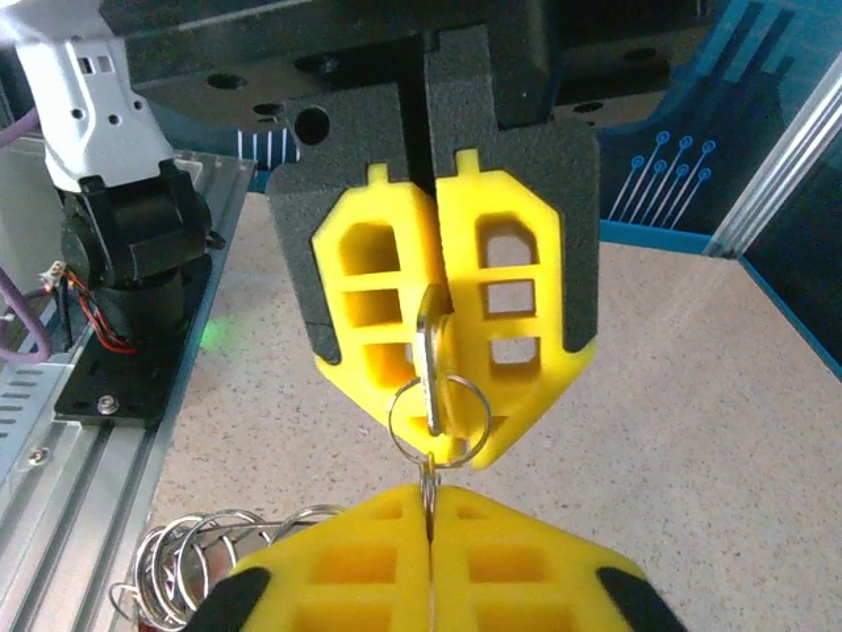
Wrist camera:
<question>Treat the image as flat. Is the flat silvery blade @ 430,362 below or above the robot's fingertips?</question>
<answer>Above.</answer>
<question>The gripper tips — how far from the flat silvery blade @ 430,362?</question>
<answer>2.9 cm.</answer>
